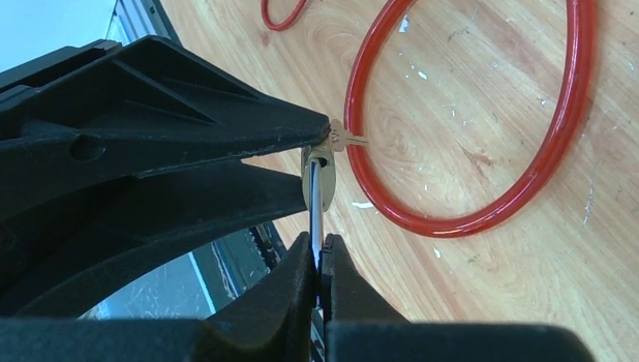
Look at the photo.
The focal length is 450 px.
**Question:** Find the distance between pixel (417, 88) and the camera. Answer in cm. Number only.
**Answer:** 31.6

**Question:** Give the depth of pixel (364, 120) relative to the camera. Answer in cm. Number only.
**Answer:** 35.4

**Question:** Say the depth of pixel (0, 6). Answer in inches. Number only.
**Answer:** 26.7

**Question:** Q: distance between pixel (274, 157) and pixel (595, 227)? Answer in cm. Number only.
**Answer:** 29.0

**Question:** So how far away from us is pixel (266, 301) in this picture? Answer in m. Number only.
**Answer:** 0.089

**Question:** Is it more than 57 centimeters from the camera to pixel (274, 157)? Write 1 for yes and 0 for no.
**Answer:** 0

